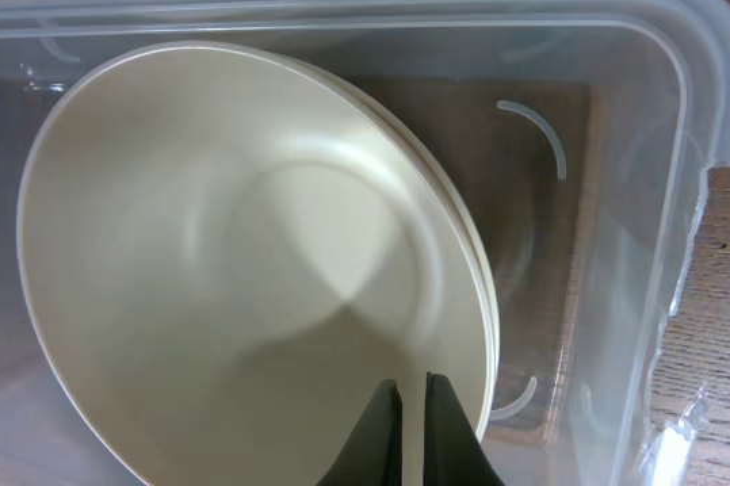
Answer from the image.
end effector tip to the container @ (629, 68) distance ... 14.0 centimetres.
